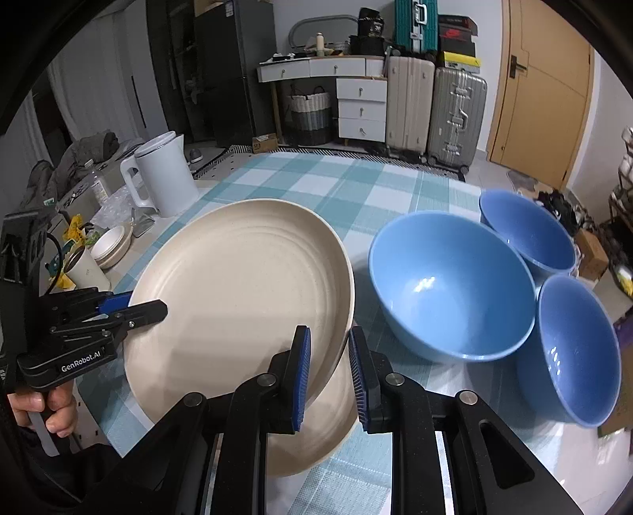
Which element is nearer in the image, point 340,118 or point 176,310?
point 176,310

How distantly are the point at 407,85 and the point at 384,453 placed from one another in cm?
189.9

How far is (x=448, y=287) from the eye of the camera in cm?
29.2

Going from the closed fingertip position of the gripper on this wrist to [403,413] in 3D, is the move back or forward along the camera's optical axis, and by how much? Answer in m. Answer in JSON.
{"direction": "back", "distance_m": 0.071}

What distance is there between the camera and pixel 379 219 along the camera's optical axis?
0.392 metres

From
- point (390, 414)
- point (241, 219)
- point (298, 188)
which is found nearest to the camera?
point (390, 414)

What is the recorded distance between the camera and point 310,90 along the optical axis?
1.670 meters

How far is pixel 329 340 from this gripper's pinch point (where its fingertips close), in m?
0.012

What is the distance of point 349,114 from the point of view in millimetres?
1594

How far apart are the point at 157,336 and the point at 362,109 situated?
76.05 inches

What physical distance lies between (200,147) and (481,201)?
292.8 centimetres

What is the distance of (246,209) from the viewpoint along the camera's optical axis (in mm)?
204

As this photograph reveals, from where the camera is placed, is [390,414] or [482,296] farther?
[482,296]

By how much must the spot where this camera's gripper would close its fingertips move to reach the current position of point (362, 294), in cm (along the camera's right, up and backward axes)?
(4.4, 1.0, -17.7)

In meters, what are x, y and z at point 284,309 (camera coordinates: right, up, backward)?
(-0.029, -0.024, -0.162)

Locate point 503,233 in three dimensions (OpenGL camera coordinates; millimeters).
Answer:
(304, 69, -333)

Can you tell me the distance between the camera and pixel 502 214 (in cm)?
32.4

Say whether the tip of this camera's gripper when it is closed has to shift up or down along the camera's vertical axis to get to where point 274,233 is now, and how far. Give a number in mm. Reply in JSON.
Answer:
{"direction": "up", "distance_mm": 70}

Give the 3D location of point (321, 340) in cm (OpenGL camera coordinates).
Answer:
(-0.4, -4.0, -14.3)

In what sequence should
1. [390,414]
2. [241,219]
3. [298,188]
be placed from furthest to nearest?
1. [298,188]
2. [241,219]
3. [390,414]

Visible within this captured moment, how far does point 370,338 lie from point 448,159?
5.986 feet

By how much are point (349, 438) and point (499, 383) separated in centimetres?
18.7

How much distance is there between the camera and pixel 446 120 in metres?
1.333

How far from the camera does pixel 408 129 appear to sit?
4.973 ft

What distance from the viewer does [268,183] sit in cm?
49.9

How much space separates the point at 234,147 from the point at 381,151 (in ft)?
4.720

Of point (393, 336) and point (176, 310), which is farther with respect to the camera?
point (393, 336)
